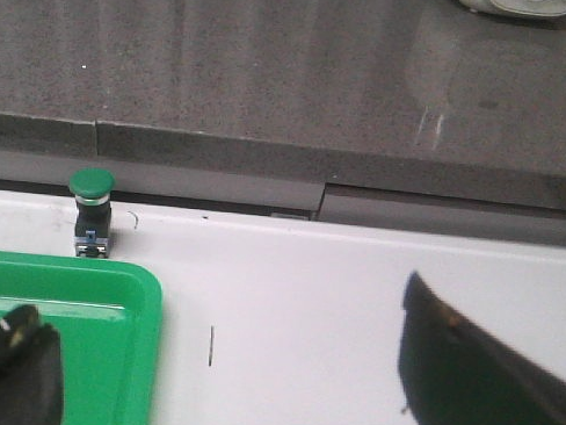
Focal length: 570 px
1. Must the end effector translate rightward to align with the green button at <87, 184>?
No.
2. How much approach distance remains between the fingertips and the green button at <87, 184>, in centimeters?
35.1cm.
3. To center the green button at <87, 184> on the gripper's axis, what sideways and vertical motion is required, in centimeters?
11.2cm to the left, 9.6cm down.
